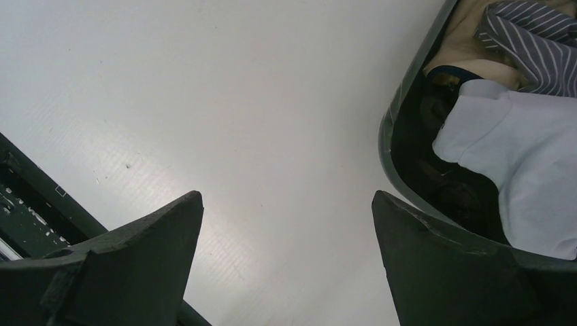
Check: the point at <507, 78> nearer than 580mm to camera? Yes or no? Yes
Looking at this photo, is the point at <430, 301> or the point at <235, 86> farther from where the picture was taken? The point at <235, 86>
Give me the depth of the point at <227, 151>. 317mm
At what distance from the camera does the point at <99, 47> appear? 318mm
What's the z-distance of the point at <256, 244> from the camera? 320mm
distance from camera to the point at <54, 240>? 324mm
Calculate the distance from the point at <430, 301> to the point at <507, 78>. 235mm
